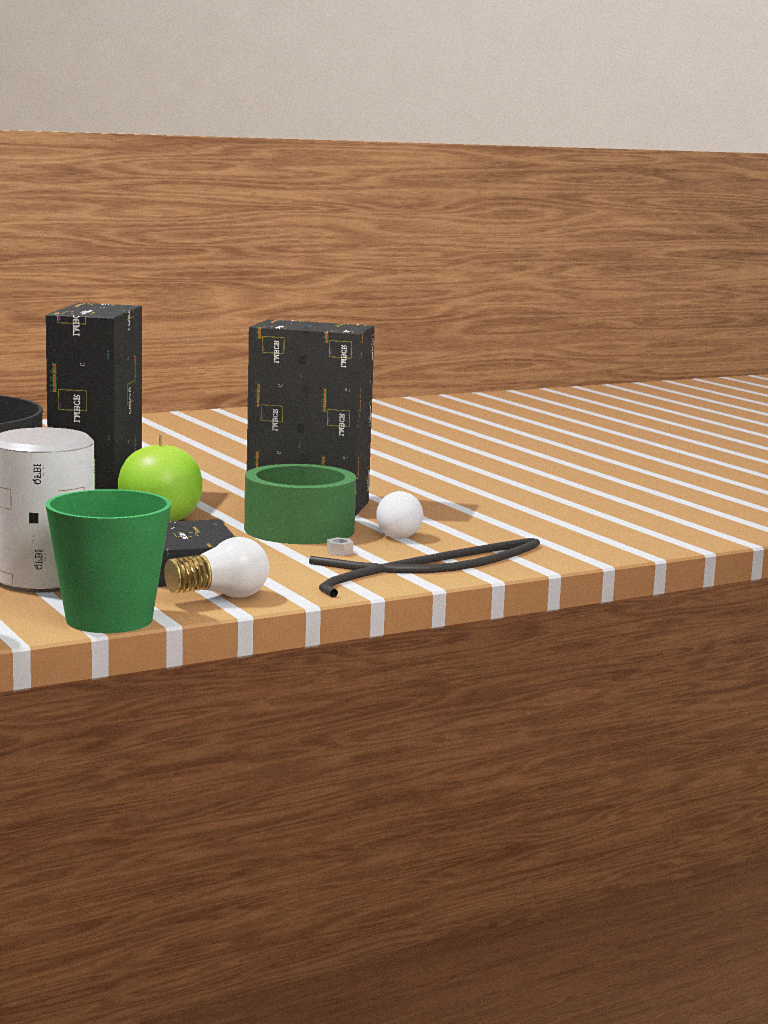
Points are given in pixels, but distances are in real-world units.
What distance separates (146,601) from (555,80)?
104.25 inches

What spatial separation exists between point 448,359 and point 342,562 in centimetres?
86.7

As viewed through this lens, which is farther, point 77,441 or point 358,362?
point 358,362

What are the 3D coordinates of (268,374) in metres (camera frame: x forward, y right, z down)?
(1.397, -0.102, -0.121)

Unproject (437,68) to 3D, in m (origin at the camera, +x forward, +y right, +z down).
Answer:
(3.635, 0.123, -1.016)

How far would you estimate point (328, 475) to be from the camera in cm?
138.4

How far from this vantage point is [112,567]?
1.056m

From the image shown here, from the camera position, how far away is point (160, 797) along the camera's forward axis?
6.562ft

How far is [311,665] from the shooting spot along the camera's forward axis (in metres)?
2.071

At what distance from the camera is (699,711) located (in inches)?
96.55

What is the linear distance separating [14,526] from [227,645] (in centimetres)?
18.0

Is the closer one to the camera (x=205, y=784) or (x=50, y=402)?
(x=50, y=402)

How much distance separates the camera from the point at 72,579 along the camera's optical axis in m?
1.065

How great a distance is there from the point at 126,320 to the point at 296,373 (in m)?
0.155

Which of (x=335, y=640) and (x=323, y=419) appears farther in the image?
(x=323, y=419)

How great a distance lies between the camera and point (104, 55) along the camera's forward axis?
13.782 ft

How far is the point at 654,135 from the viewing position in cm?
336.5
